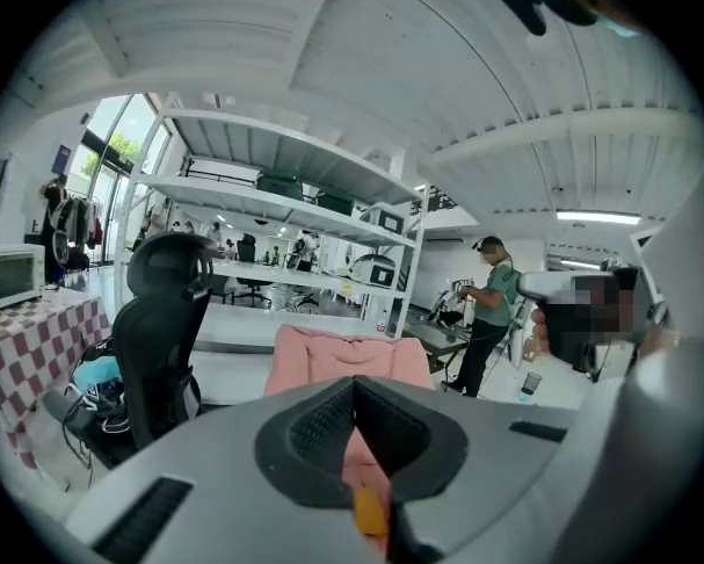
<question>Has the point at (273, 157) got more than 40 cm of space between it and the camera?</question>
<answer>Yes.</answer>
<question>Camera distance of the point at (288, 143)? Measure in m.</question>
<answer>Looks like 0.897 m.</answer>
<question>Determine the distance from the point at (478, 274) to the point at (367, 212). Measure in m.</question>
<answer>Somewhere around 3.776 m.</answer>
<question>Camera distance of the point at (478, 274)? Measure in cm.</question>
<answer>I'd estimate 366.6 cm.</answer>
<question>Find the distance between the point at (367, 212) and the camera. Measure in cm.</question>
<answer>The camera is 128.2 cm from the point at (367, 212).</answer>
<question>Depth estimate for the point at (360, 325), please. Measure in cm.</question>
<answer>159.1 cm or so.</answer>
